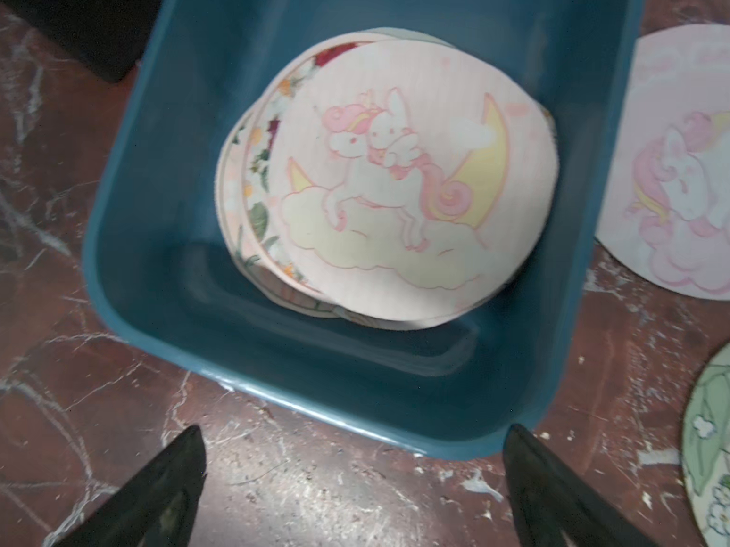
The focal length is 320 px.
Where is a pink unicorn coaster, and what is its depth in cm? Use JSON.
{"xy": [706, 212], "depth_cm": 21.0}
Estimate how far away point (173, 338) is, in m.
0.167
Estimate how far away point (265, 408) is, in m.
0.223
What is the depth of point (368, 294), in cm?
20.3
